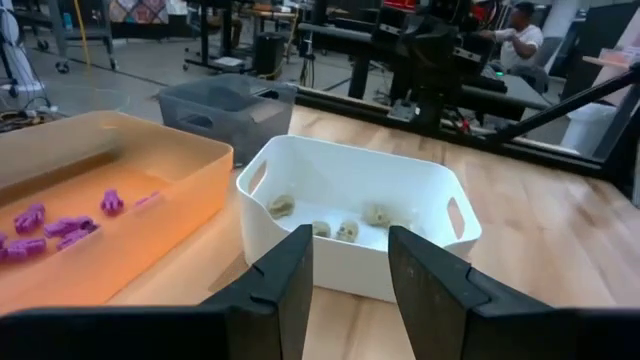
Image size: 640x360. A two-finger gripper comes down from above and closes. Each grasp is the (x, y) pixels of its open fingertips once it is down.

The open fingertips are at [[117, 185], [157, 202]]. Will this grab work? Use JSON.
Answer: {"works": false, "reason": "misses"}

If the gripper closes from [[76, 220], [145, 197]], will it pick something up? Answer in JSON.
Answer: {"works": false, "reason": "blocked"}

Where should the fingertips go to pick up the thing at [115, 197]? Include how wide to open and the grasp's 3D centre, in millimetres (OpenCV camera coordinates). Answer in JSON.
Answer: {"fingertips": [[85, 197], [139, 213]], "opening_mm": 64, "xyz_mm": [-215, 23, 328]}

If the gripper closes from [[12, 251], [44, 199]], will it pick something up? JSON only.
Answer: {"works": false, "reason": "blocked"}

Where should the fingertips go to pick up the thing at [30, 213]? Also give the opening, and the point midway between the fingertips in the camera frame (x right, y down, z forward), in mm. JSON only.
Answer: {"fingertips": [[8, 221], [55, 223]], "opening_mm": 37, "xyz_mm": [-264, 36, 291]}

